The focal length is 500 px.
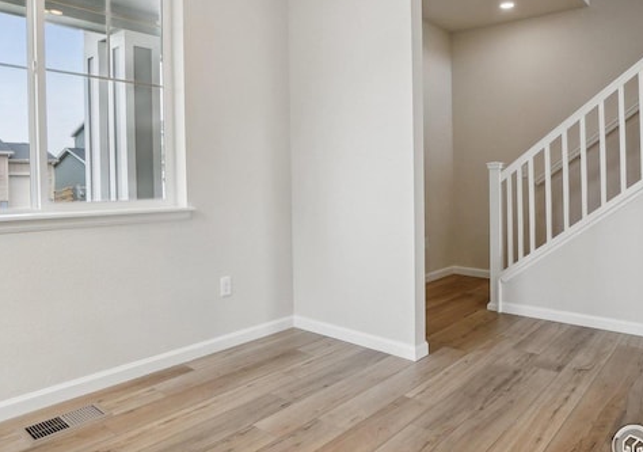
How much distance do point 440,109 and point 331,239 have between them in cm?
264

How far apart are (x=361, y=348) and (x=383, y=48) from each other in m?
1.86

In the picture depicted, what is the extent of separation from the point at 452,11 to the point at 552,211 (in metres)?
2.18

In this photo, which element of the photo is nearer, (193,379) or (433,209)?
(193,379)

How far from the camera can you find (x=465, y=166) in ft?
17.8

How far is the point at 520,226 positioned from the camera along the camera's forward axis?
12.6ft

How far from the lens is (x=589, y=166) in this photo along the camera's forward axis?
4494 mm

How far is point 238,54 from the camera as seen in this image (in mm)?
3148

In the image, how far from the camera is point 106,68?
270 centimetres

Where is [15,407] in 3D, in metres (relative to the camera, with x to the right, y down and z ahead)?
(-1.39, 0.82, 2.37)

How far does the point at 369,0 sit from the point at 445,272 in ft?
10.6

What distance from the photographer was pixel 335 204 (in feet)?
10.8

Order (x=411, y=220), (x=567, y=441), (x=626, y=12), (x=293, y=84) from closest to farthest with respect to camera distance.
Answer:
(x=567, y=441)
(x=411, y=220)
(x=293, y=84)
(x=626, y=12)

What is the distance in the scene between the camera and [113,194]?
2.75 meters

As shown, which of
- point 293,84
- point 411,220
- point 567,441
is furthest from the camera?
point 293,84

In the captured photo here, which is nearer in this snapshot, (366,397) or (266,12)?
(366,397)

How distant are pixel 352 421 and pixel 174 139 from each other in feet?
6.07

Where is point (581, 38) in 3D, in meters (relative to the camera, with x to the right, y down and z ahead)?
(2.44, -1.76, 4.47)

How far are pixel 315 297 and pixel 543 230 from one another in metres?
2.70

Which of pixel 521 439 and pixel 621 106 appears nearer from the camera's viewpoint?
pixel 521 439

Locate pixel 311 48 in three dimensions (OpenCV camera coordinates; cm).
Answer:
(-7, -121, 332)

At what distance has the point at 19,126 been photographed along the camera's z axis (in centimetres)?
241

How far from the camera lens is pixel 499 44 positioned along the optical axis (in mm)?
5026
